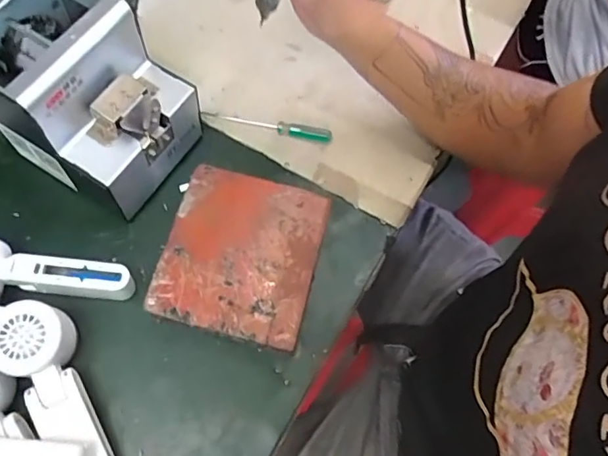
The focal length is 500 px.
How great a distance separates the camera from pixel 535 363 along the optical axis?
1.012 ft

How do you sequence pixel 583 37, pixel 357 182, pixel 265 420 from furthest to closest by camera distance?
pixel 583 37, pixel 357 182, pixel 265 420

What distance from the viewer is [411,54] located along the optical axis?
446 mm

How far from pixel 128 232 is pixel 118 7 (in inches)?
7.96

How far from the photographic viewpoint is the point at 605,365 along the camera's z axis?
0.817ft

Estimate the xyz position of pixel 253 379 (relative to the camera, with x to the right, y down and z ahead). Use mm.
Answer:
(-44, 132, 429)

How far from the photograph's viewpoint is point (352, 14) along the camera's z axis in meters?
0.416

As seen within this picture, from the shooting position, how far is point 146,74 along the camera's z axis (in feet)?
1.455

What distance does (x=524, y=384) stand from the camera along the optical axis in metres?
0.307

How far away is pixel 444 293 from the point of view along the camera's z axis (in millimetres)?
619

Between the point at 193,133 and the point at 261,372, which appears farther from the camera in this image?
the point at 193,133

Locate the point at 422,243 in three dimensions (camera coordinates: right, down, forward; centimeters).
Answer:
(15.4, 2.0, 66.5)

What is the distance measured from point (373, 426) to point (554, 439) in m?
0.317

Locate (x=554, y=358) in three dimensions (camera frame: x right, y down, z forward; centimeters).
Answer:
(14.2, 7.4, 29.4)

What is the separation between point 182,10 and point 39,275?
34.9 centimetres

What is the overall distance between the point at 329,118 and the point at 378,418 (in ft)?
1.101

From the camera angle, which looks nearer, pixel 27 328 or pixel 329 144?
pixel 27 328

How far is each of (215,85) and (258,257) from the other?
0.227 metres

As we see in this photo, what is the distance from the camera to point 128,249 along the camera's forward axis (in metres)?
0.474

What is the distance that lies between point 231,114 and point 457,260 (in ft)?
1.107

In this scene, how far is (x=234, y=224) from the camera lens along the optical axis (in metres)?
0.441

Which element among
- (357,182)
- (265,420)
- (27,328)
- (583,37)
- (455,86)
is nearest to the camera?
(27,328)

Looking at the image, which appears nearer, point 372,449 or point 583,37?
point 372,449
